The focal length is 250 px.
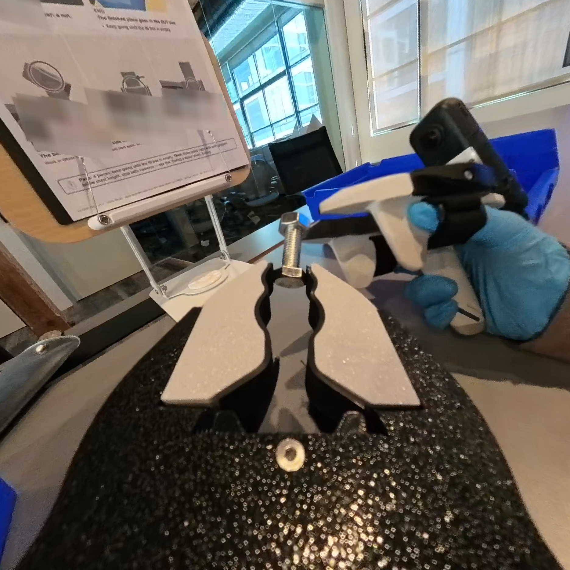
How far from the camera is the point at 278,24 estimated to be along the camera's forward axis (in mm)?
3972

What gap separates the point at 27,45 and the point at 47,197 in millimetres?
155

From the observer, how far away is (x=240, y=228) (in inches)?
148.88

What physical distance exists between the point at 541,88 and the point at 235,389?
4.268 m

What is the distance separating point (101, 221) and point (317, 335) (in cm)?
33.5

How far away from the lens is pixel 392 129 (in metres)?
3.684

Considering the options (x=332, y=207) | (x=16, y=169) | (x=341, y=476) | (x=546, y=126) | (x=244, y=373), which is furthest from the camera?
(x=546, y=126)

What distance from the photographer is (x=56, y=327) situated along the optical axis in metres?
1.931

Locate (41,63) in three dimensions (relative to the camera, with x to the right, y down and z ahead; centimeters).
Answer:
(-26.5, -24.0, 27.0)

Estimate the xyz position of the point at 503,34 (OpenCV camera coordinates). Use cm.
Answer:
(233.4, -266.3, 258.2)

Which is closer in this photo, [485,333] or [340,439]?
[340,439]

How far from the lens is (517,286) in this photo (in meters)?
0.157

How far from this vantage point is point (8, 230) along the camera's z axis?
255.8cm

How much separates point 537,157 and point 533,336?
1.097ft

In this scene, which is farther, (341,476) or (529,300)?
(529,300)

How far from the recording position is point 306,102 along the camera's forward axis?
4404 mm

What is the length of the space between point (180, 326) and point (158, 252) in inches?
163.69

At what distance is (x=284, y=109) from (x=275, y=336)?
5716 millimetres

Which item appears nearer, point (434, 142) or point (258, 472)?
point (258, 472)

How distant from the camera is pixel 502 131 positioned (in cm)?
100.7

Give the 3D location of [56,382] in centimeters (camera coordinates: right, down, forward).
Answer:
(-28.6, 12.2, 31.2)

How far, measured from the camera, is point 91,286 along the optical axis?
317.2cm

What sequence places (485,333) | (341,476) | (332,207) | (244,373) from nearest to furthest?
(341,476) < (244,373) < (332,207) < (485,333)
